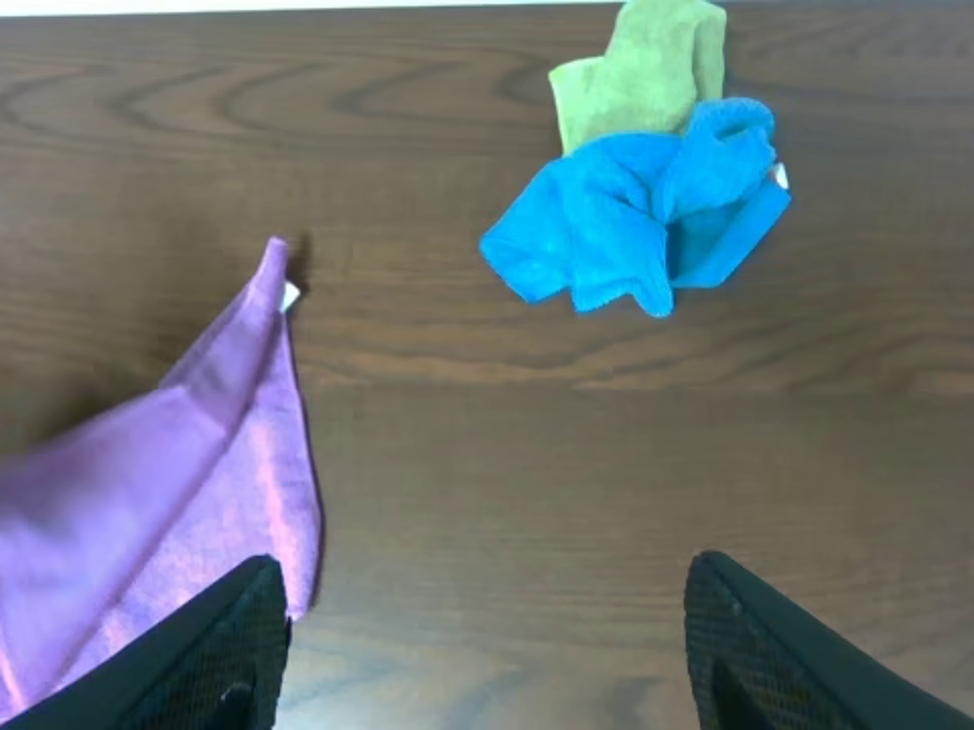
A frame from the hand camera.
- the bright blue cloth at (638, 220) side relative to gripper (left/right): right
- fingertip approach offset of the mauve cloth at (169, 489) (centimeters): 29.7
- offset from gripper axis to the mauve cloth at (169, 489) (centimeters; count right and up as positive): (-21.2, -19.3)
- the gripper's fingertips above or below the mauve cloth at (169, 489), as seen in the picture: below
